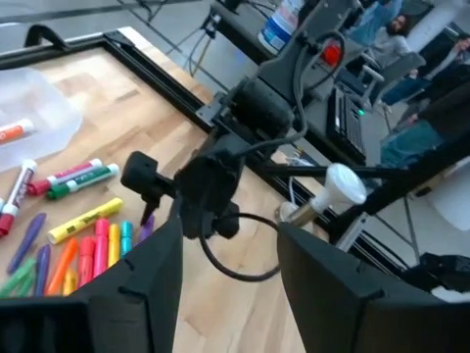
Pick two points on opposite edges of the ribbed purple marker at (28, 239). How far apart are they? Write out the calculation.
Physical size ≈ 8.6 cm
Edge pixels: (11, 273), (42, 212)
Size in the image = √((42 - 11)² + (273 - 212)²) = 68 px
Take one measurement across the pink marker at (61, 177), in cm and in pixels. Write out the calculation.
Physical size ≈ 11.6 cm
Edge pixels: (27, 191), (101, 163)
Size in the image = √((101 - 27)² + (191 - 163)²) = 79 px
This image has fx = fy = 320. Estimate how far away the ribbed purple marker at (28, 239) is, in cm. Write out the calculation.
Depth = focal length · physical size / size in the image = 320 · 8.6 / 68 = 40.5 cm
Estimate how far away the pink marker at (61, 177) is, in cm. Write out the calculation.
Depth = focal length · physical size / size in the image = 320 · 11.6 / 79 = 47.0 cm
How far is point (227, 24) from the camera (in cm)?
98.6
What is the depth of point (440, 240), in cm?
328.5
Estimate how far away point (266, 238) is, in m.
0.642
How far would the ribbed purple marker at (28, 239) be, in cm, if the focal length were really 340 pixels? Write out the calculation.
Depth = focal length · physical size / size in the image = 340 · 8.6 / 68 = 43.0 cm
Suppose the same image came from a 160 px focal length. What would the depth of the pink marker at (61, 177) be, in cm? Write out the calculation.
Depth = focal length · physical size / size in the image = 160 · 11.6 / 79 = 23.5 cm
